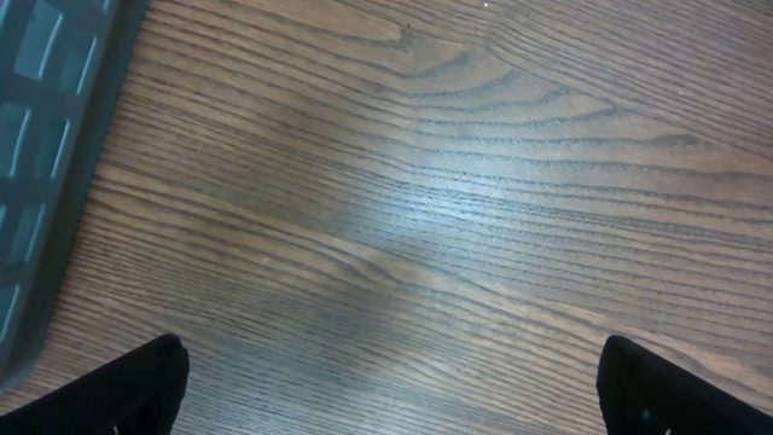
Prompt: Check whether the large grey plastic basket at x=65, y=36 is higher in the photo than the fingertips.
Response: yes

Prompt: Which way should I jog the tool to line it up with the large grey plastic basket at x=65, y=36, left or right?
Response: left

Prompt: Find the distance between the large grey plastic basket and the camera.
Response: 0.145 metres

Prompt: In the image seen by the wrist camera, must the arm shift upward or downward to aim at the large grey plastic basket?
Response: up

